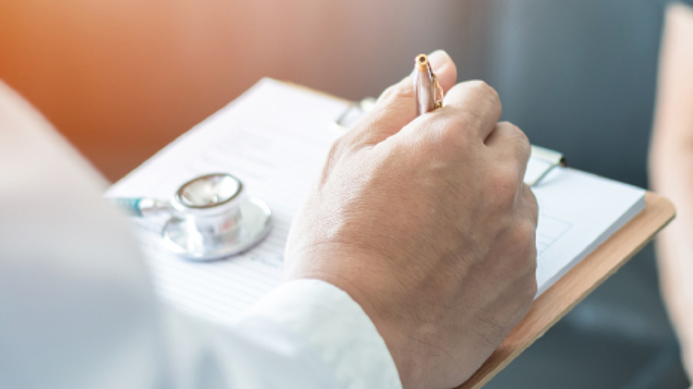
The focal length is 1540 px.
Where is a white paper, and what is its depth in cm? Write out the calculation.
Position in the image: (283, 178)
Endpoints: (108, 192), (642, 205)
Size in pixels = √((642 - 108)² + (205 - 192)²) = 534 px
Actual size ≈ 27.7 cm
Depth = focal length × actual size / size in pixels = 1540 × 27.7 / 534 = 79.9 cm
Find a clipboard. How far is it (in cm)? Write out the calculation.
Position in the image: (267, 264)
Endpoints: (136, 169), (590, 291)
Size in pixels = √((590 - 136)² + (291 - 169)²) = 470 px
Actual size ≈ 23.8 cm
Depth = focal length × actual size / size in pixels = 1540 × 23.8 / 470 = 78.0 cm
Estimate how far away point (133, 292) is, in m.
0.577
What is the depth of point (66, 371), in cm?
56.4
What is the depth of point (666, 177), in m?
1.058
